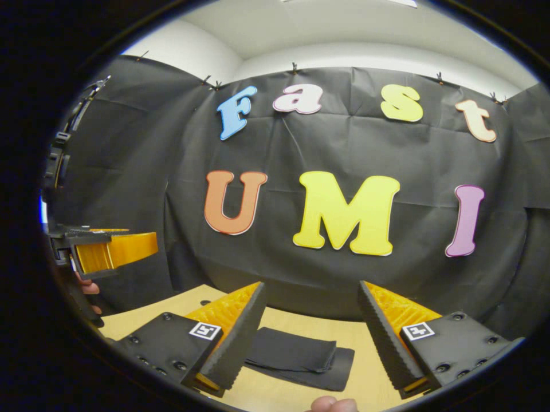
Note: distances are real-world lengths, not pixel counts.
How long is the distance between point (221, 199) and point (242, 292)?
2.101ft

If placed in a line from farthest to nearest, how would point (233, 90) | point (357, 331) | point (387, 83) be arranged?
1. point (233, 90)
2. point (387, 83)
3. point (357, 331)

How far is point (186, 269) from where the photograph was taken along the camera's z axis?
730mm

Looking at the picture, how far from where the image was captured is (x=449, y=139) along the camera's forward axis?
0.440 meters

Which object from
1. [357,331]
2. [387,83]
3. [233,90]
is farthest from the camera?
[233,90]

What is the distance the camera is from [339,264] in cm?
56.9

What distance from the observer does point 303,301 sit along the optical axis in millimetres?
619

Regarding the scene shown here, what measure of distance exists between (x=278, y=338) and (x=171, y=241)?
639 mm

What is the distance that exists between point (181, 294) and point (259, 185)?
2.273 ft

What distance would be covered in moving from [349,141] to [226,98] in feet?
2.305

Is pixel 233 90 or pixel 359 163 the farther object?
pixel 233 90

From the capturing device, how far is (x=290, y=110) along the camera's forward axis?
0.706 meters

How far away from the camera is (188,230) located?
73.2 cm

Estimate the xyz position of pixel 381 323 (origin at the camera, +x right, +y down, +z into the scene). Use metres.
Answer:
(0.054, 0.074, 0.068)

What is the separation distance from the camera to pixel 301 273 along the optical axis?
0.618 m

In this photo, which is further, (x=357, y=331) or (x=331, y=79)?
(x=331, y=79)

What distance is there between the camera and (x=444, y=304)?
387 mm

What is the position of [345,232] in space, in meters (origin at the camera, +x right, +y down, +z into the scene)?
(0.234, 0.100, 0.573)

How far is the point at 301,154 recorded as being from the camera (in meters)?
0.670

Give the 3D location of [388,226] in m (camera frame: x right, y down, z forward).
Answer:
(0.371, 0.077, 0.518)

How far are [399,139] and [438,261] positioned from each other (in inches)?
21.77

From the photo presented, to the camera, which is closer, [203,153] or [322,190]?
[322,190]

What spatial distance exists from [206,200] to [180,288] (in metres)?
0.520
